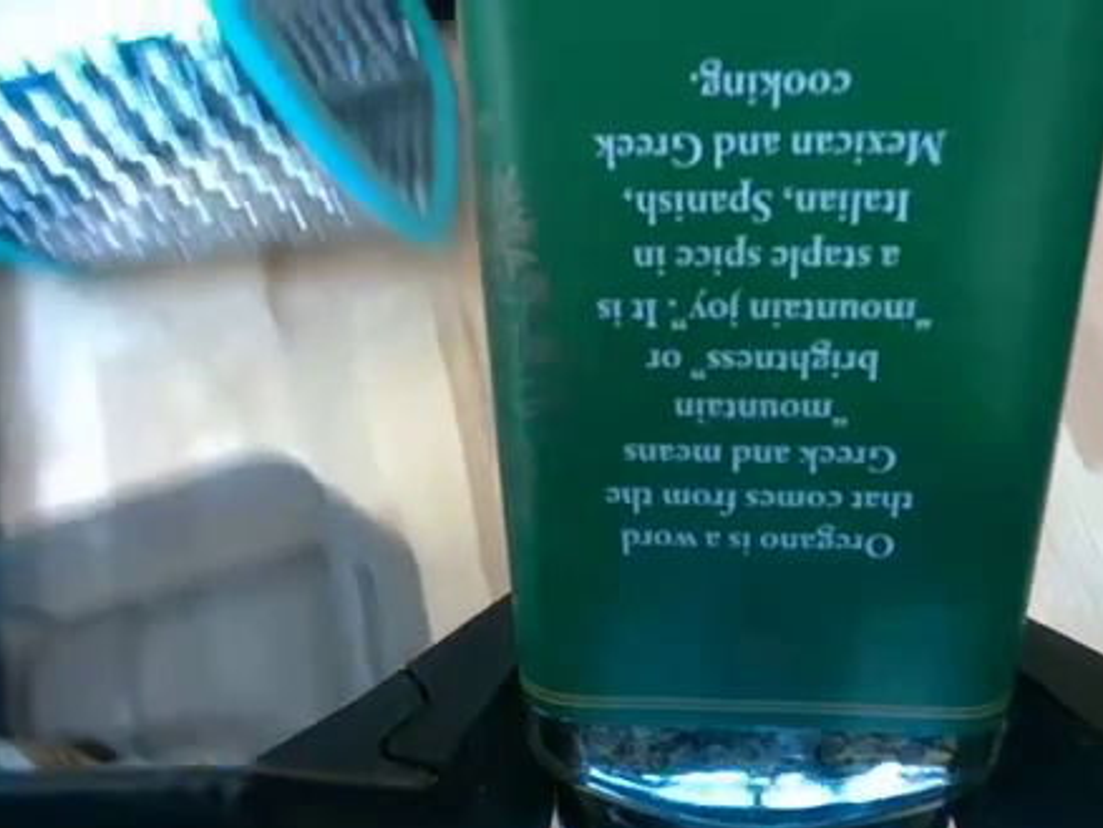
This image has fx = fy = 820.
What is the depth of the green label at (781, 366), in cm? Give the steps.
Real span ≈ 4.2 cm
Edge pixels: (494, 366), (1063, 366)
Span in pixels = 1063 - 494 = 569 px
Distance from the camera = focal length × real span / span in pixels = 820 × 4.2 / 569 = 6.1 cm
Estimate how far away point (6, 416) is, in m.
0.37
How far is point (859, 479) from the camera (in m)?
0.06
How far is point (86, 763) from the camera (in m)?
0.29
